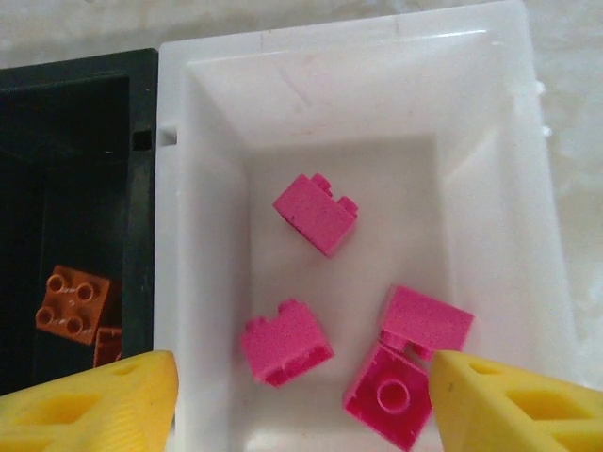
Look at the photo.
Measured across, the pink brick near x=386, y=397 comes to 0.033 meters.
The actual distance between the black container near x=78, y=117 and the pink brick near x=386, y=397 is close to 0.174 meters.
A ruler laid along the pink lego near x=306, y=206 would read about 0.033 meters.
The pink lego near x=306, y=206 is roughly 0.021 meters across.
